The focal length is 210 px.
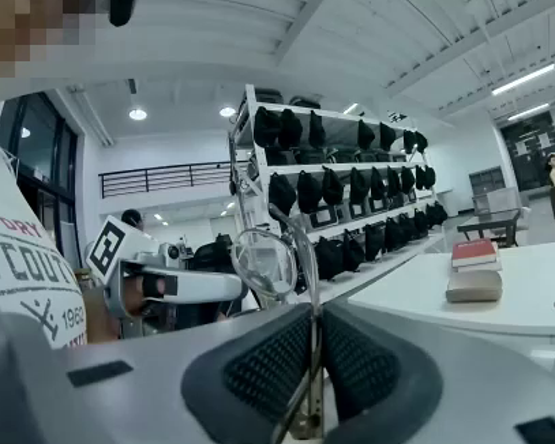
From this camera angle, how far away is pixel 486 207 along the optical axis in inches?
131.86

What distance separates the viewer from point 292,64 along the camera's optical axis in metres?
1.897

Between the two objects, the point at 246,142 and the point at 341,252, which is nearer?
the point at 341,252

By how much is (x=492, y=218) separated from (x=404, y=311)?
205.3 cm

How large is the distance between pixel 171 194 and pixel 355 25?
592.9cm

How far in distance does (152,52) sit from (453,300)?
2680 millimetres

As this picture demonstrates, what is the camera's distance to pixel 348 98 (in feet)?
7.378

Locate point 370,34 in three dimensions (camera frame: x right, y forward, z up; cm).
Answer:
(90.5, 152.4, 201.8)

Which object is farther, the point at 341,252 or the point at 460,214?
the point at 460,214

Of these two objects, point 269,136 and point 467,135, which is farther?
point 467,135

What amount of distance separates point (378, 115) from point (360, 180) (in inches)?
69.62

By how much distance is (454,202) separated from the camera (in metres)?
4.092

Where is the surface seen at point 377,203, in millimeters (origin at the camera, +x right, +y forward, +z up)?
(869, 1658, 151)

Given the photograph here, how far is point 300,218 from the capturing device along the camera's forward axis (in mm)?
1246

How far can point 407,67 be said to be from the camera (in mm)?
2023

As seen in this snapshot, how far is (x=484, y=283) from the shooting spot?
0.413 metres

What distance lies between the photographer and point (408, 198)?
1907 mm

